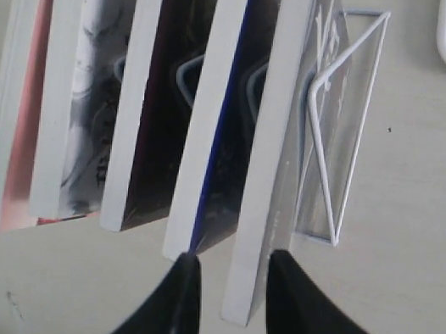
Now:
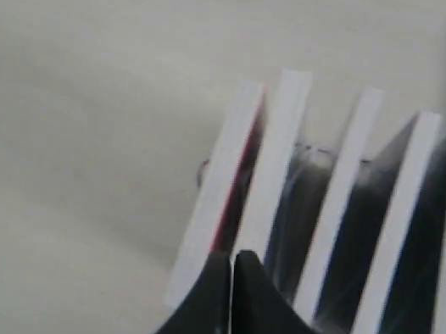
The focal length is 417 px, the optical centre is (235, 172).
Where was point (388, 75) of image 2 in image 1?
out of view
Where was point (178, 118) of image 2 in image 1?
hidden
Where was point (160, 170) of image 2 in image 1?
hidden
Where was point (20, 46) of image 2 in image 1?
out of view
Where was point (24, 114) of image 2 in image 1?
out of view
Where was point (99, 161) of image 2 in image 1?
hidden
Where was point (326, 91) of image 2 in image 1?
out of view
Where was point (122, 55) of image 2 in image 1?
out of view
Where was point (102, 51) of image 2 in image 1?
out of view
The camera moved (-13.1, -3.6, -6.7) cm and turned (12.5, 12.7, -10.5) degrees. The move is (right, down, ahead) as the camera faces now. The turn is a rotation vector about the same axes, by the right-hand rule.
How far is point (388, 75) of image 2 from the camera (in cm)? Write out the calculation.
Match in image 1: out of view, so can't triangulate
Estimated depth: about 48.7 cm
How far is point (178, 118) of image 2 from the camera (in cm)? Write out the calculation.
Match in image 1: hidden, so can't triangulate
Estimated depth: about 50.3 cm
